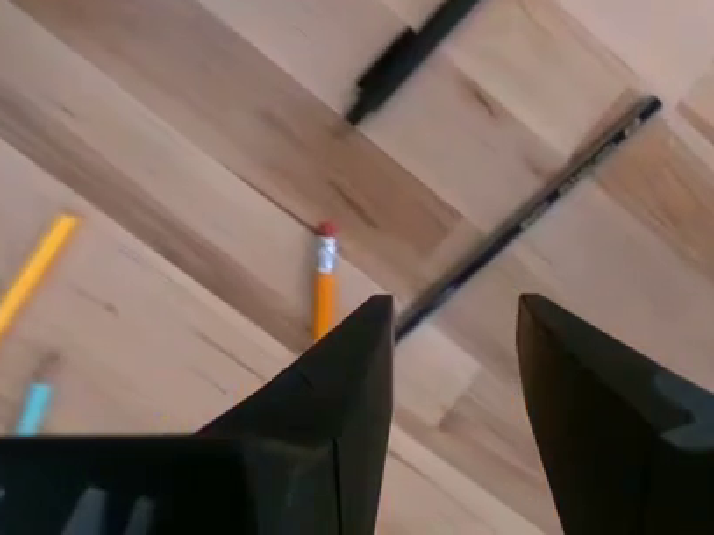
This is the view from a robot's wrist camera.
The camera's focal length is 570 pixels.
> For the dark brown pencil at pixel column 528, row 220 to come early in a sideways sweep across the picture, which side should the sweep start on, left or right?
right
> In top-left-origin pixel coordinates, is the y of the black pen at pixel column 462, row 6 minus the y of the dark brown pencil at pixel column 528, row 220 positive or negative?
negative
